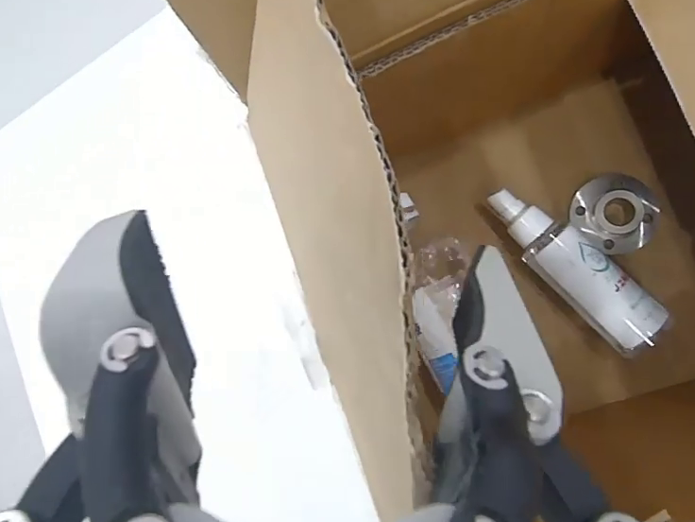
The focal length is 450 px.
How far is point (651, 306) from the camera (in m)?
0.272
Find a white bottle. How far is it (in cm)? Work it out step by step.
Pixel: (582, 274)
Edge pixels: (493, 193), (655, 342)
Size in pixels = √((655 − 493)² + (342 − 193)²) = 220 px
Real size ≈ 13.6 cm
Depth = focal length × real size / size in pixels = 450 × 13.6 / 220 = 27.8 cm
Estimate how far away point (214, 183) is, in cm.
41.6
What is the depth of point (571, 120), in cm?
32.2
